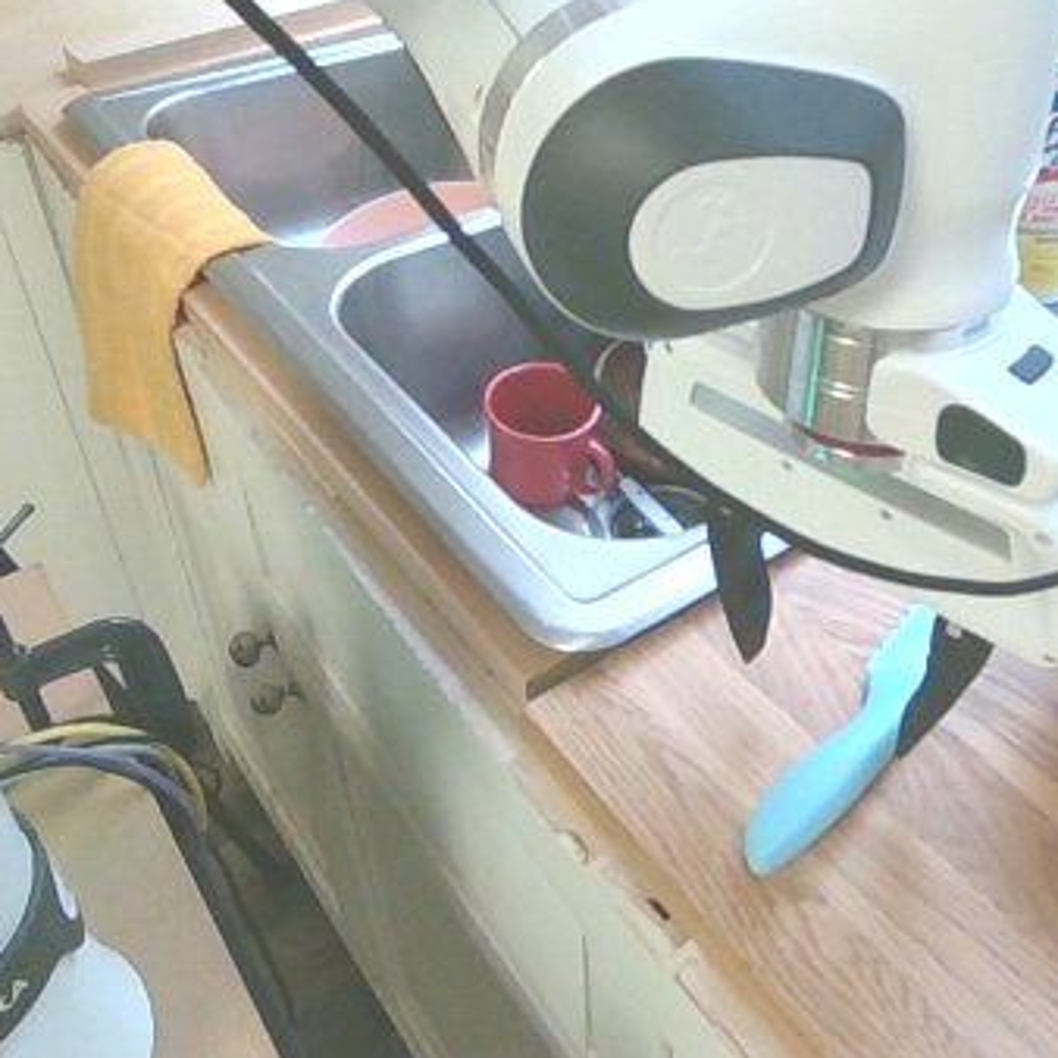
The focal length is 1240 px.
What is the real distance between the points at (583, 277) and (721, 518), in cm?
22.1
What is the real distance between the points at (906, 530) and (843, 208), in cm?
15.7
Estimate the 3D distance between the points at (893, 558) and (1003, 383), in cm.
9.4
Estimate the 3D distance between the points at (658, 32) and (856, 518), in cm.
21.4
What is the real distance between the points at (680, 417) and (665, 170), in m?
0.208
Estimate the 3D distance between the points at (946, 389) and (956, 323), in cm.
2.2
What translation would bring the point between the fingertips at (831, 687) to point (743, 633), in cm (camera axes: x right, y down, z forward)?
-3.8, -2.2, 0.9
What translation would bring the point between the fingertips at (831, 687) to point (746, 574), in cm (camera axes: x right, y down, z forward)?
-3.9, -5.2, -1.2
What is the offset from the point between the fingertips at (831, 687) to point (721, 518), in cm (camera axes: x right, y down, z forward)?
-5.0, -7.7, -1.7
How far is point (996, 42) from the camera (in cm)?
34.3
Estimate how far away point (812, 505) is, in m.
0.480
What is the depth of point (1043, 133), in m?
0.375
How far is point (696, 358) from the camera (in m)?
0.489
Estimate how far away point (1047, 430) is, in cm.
38.8
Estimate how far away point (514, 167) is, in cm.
34.0
